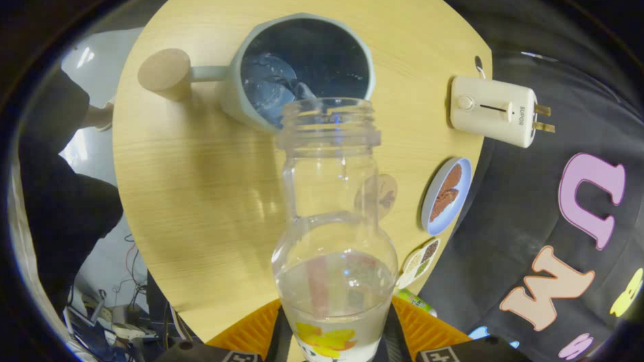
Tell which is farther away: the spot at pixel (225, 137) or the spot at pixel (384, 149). spot at pixel (384, 149)
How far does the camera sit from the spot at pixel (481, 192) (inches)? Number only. 26.2
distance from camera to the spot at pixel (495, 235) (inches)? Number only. 23.1
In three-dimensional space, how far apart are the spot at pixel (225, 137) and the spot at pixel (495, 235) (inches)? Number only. 33.1
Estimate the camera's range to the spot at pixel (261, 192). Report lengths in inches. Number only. 9.1
